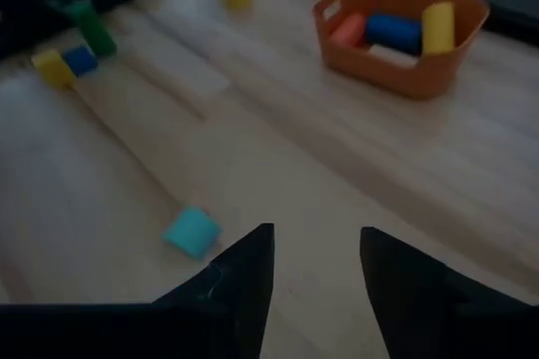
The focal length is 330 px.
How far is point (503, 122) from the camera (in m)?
0.296
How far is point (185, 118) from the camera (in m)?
0.344
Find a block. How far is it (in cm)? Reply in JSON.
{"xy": [190, 231], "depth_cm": 24.5}
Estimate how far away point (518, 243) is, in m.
0.230
